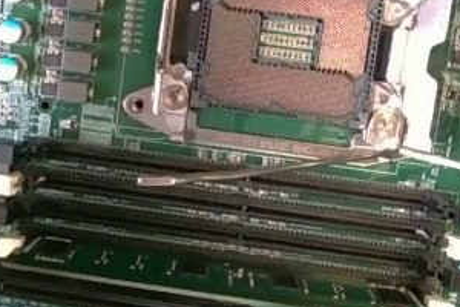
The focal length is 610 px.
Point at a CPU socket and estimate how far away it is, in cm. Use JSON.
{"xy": [287, 37], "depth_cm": 20.3}
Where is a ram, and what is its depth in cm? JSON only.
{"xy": [213, 270], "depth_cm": 20.0}
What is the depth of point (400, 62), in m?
0.195
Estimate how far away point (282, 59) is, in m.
0.204
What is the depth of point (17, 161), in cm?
19.8
